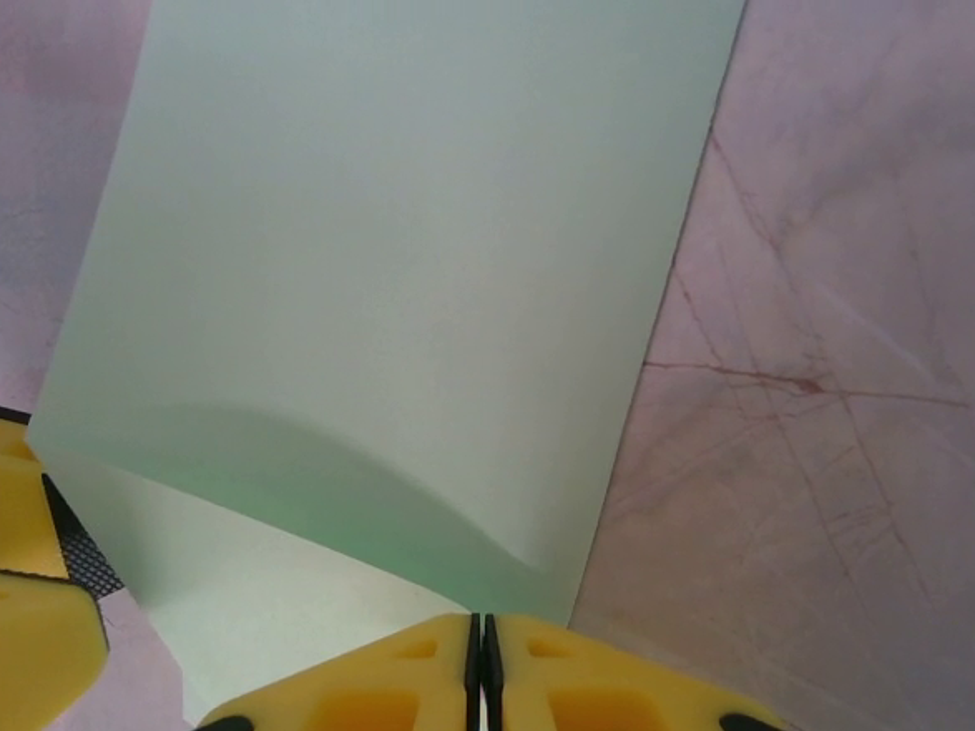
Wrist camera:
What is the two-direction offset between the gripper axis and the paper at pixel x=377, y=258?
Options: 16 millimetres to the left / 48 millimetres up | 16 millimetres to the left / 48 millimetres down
16 millimetres to the left / 48 millimetres up
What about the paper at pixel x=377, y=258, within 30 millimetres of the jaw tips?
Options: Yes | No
No
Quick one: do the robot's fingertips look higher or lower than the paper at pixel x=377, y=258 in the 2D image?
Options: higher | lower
lower
